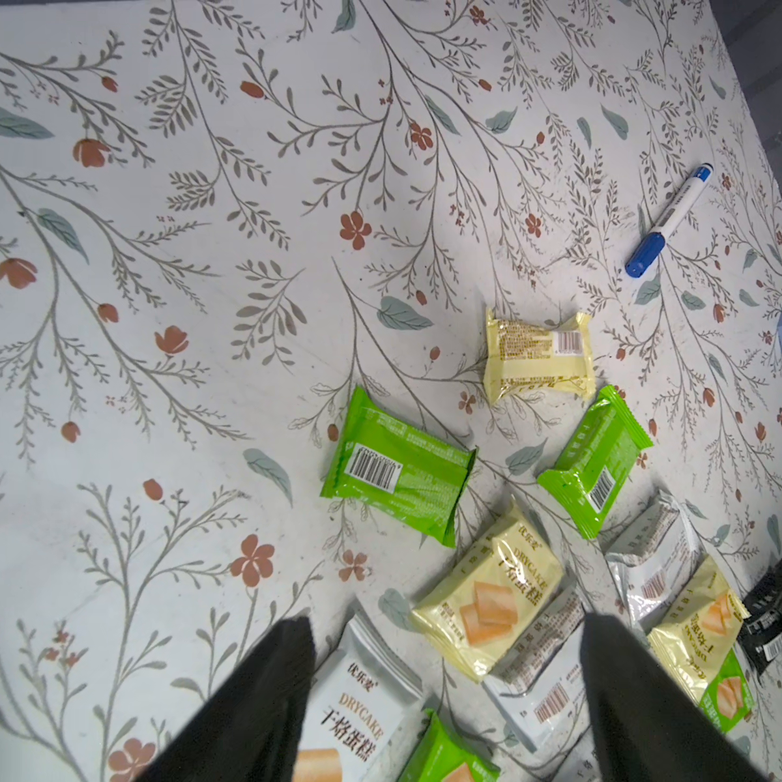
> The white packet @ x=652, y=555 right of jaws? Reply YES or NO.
YES.
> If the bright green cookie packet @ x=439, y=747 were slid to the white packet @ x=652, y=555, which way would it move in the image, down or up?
Up.
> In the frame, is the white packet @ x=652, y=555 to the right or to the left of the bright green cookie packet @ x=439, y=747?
Right.
